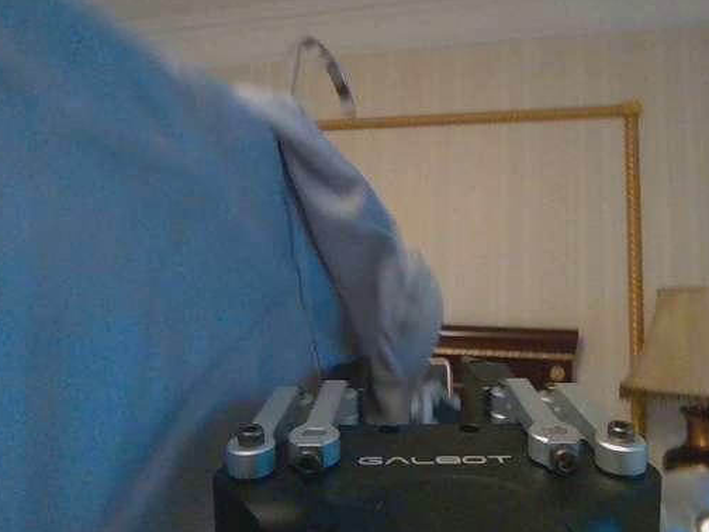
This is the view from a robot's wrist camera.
The range from the camera to the spot at (529, 307) is 1.89 metres.
The spot at (498, 21) has a depth from the camera of 2.06 metres.
The distance from the camera to the spot at (507, 45) is 2.05 metres.
From where the picture was taken, the spot at (522, 130) is about 1.99 metres away.
From the spot at (498, 21) to the spot at (633, 355) it is 1.31 metres.
From where the picture was taken, the spot at (566, 17) is about 1.98 metres away.
Seen from the camera, the spot at (633, 355) lies at a depth of 1.75 metres.
In this image, the depth of the spot at (550, 313) is roughly 1.86 metres.
